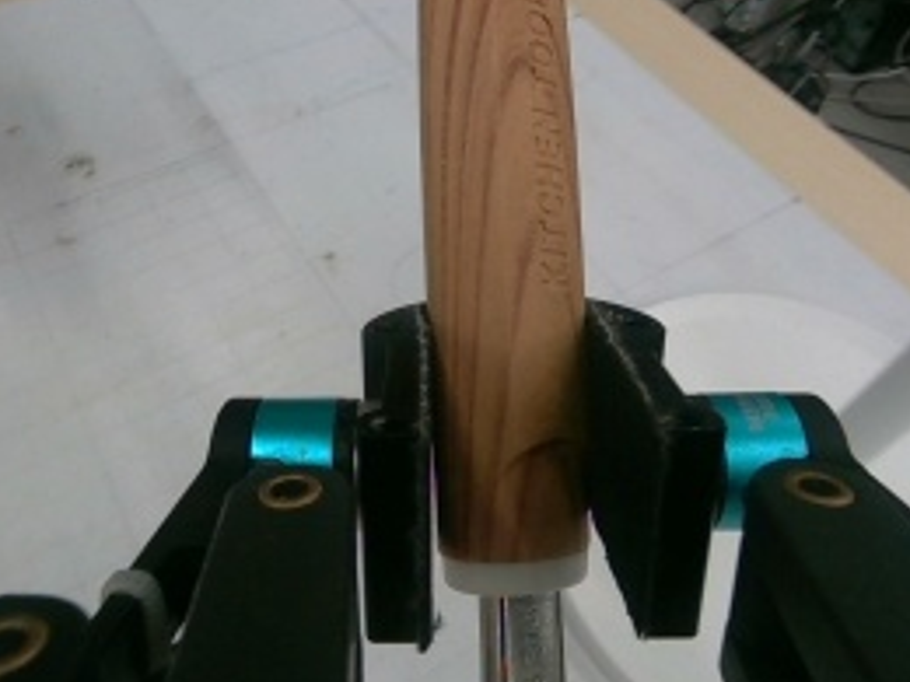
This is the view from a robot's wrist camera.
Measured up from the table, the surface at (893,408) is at ninety-five millimetres.
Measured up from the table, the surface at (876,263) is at zero millimetres.
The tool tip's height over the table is two hundred three millimetres.
